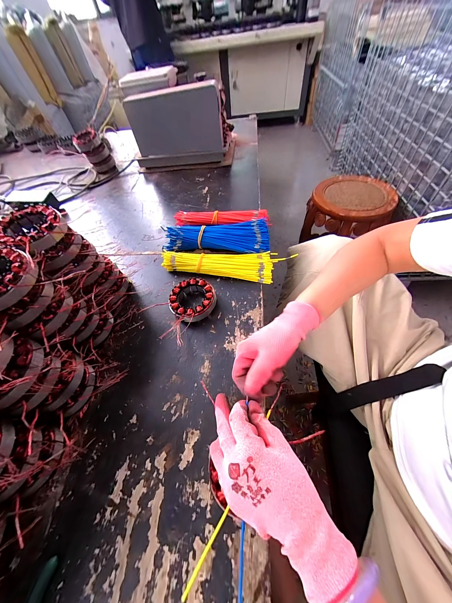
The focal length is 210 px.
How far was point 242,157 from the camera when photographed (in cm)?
76.2

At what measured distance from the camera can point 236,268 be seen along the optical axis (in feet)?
1.440

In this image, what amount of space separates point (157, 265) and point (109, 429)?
1.090 feet

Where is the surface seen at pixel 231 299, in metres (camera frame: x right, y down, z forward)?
(0.011, -0.005, 0.420)

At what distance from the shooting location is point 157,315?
42.1 centimetres

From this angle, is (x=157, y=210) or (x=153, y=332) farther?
(x=157, y=210)

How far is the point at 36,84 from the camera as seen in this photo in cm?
134.7

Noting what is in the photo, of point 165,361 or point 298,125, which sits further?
point 298,125

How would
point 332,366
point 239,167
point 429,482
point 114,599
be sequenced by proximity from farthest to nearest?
1. point 239,167
2. point 332,366
3. point 429,482
4. point 114,599

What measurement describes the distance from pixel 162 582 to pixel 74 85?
275.2 cm

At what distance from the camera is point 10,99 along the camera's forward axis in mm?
1175

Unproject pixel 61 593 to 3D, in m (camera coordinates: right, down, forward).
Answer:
(-0.179, 0.317, 0.229)

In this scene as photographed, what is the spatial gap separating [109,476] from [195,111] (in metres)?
0.989

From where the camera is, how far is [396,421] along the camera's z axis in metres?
0.325

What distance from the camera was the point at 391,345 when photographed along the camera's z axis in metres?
0.396

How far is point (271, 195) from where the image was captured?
1.497 metres

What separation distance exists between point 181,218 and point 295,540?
590 millimetres

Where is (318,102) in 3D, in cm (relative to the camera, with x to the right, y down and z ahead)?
(82.3, -176.6, 186.8)

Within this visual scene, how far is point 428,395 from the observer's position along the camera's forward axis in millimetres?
312

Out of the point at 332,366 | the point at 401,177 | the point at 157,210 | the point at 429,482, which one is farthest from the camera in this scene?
the point at 401,177

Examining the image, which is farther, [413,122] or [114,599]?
[413,122]

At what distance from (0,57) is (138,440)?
2.097 meters

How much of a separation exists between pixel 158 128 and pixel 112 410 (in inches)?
38.09
